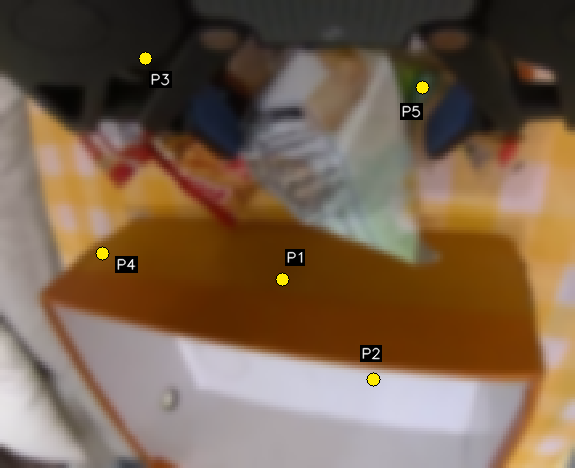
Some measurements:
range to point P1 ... 20 cm
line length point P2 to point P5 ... 24 cm
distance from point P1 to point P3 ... 15 cm
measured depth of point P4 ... 26 cm
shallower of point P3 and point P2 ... point P3
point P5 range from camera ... 16 cm
